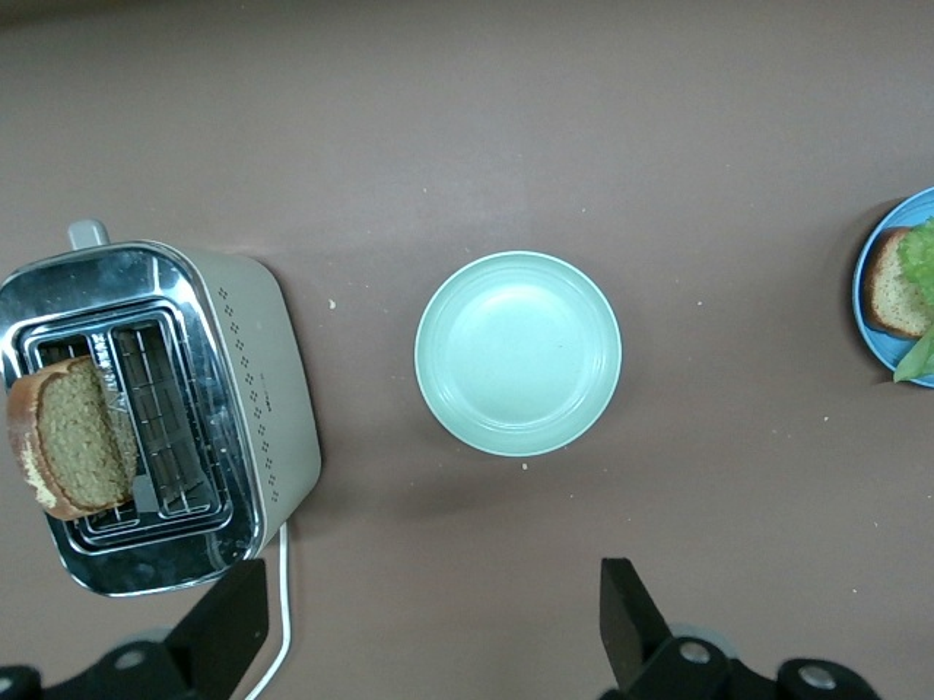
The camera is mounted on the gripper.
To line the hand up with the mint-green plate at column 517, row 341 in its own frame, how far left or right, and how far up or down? The gripper should go 5.4 centimetres right and 4.2 centimetres up.
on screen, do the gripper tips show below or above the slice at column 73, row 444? In the frame, the gripper tips are below the slice at column 73, row 444.
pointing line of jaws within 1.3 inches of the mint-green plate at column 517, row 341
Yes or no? No
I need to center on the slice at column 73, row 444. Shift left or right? It's left for the slice at column 73, row 444.
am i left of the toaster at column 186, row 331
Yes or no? No
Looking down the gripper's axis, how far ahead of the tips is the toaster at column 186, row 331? Approx. 22.2 centimetres.
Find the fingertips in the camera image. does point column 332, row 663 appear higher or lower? Point column 332, row 663 is lower in the camera image.
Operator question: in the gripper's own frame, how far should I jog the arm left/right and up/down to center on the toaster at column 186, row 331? To line the gripper up with the toaster at column 186, row 331 in its own frame, it should move 18.3 centimetres left and 6.0 centimetres up.
